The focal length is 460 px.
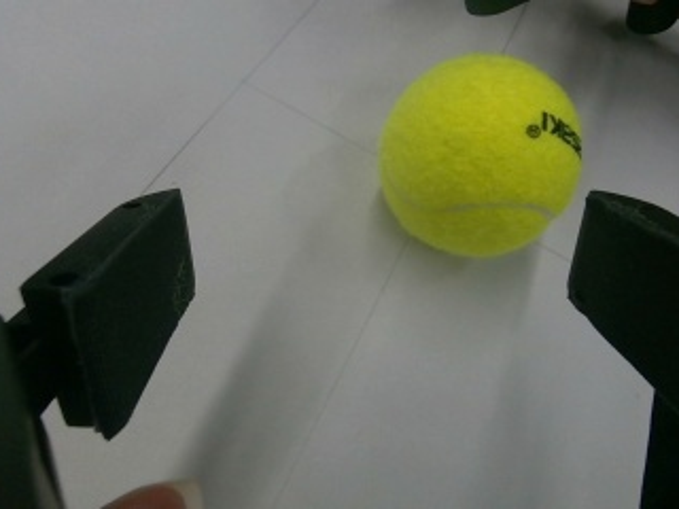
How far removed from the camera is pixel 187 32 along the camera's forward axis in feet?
0.67

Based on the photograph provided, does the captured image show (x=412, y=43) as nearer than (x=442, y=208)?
No

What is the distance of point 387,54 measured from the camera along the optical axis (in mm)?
221

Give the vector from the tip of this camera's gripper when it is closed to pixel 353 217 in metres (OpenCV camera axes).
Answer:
(-0.002, -0.010, 0.072)

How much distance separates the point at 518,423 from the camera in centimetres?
15.6

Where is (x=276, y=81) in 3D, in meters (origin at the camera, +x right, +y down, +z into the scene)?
(-0.027, -0.075, 0.201)

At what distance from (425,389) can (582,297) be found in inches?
2.90

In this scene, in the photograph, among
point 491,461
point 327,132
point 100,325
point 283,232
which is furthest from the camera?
point 327,132

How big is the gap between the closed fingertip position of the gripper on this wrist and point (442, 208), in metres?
0.04

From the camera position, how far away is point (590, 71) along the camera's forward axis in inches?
9.63

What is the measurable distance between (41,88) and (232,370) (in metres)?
0.13

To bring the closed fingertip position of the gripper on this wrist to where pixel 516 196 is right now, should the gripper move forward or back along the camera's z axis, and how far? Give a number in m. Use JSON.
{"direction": "forward", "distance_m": 0.022}

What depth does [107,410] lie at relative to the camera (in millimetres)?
66

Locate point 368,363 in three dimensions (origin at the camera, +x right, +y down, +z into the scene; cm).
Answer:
(1.0, 3.7, 15.6)

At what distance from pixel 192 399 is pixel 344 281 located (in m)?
0.06

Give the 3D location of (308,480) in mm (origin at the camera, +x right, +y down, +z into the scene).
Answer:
(-9, 68, 138)

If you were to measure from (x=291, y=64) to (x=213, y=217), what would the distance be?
0.09 m

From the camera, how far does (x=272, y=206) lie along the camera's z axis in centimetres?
17.4

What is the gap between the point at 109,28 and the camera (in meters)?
0.20

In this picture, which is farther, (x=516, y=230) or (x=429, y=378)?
(x=429, y=378)

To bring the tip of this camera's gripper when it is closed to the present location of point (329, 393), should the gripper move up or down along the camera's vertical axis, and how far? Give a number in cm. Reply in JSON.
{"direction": "down", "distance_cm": 5.0}

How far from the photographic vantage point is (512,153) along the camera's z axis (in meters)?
0.13

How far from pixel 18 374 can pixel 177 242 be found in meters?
0.03

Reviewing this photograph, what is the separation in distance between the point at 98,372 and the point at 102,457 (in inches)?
3.40

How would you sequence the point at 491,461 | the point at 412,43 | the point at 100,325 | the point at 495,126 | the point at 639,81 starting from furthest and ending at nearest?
the point at 639,81 → the point at 412,43 → the point at 491,461 → the point at 495,126 → the point at 100,325

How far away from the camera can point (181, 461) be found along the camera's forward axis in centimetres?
13.4

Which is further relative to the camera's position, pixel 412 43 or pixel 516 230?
pixel 412 43
